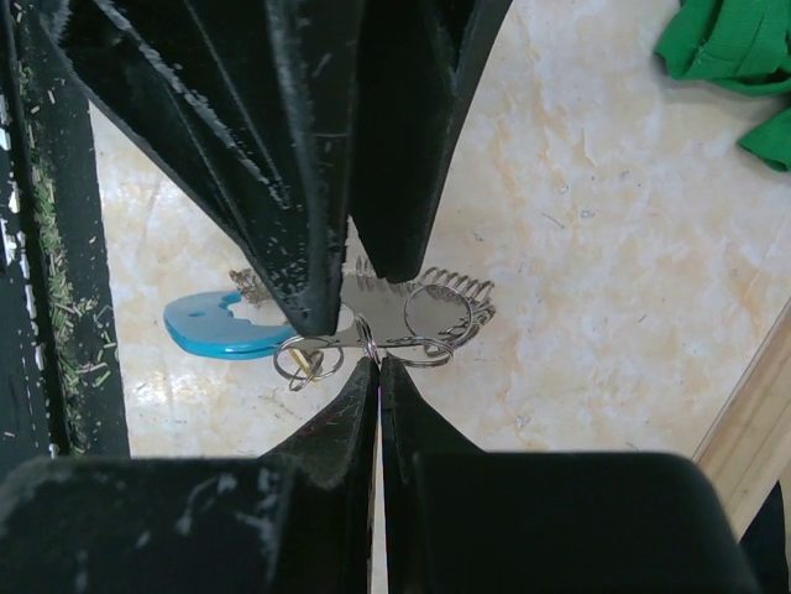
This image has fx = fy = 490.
* **lateral correction for the green cloth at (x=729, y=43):** right 8.2 in
* **depth of the green cloth:** 11.4 in
